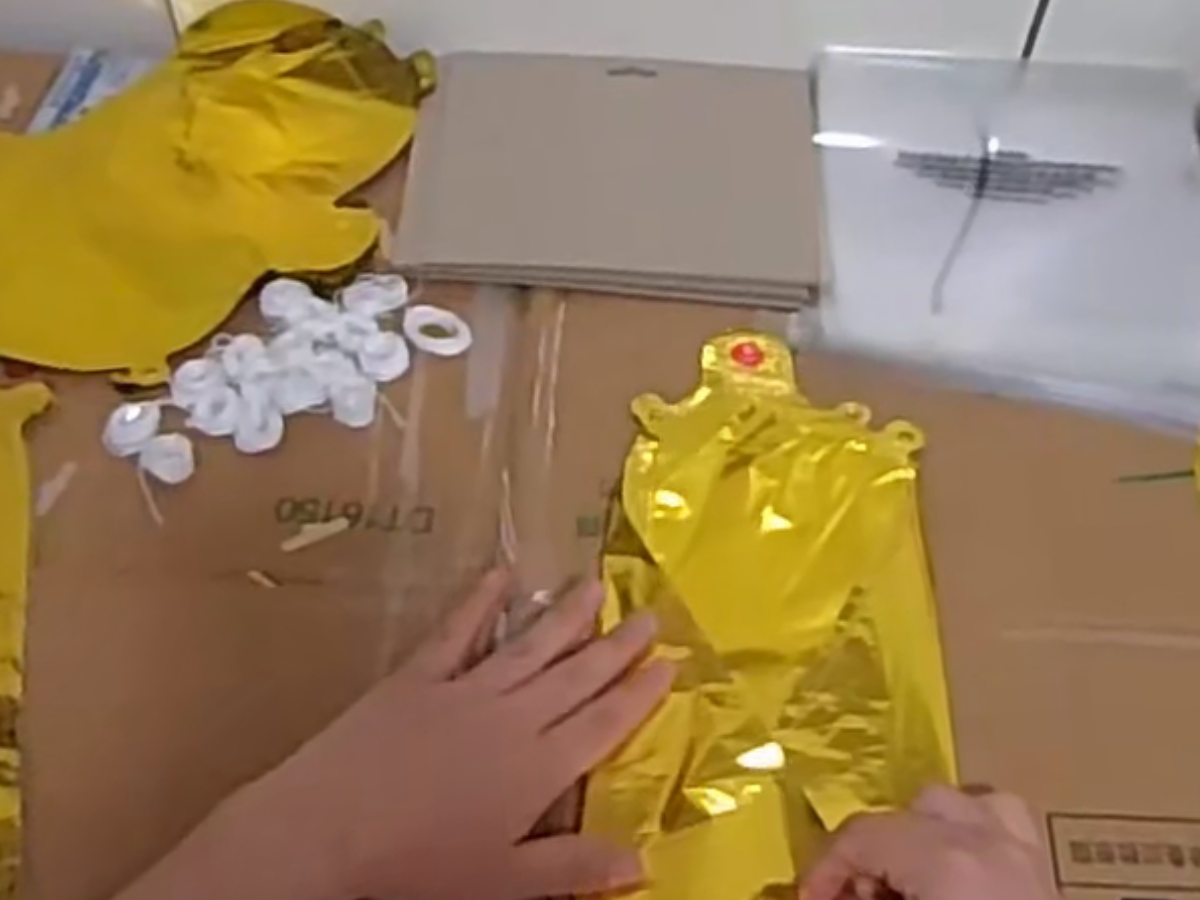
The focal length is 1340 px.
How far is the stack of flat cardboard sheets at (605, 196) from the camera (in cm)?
67.2
